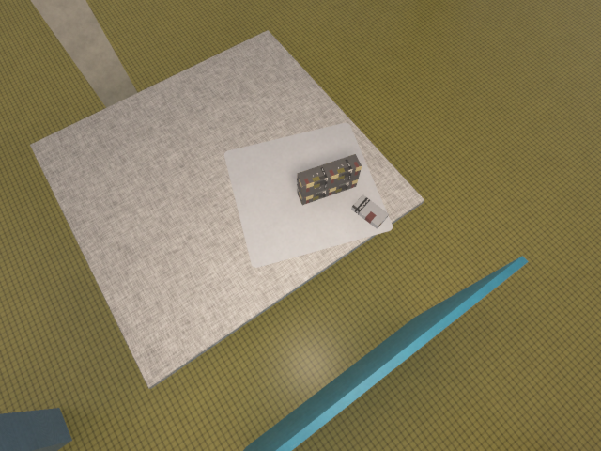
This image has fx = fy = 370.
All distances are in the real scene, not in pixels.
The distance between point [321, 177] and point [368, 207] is 191 millimetres.
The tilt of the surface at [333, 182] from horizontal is 90°.
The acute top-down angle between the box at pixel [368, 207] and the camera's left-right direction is 42°.
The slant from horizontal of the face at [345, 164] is 0°.
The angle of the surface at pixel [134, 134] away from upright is 90°.
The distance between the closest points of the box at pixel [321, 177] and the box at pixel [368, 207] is 43 millimetres.
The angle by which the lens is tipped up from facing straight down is 23°.
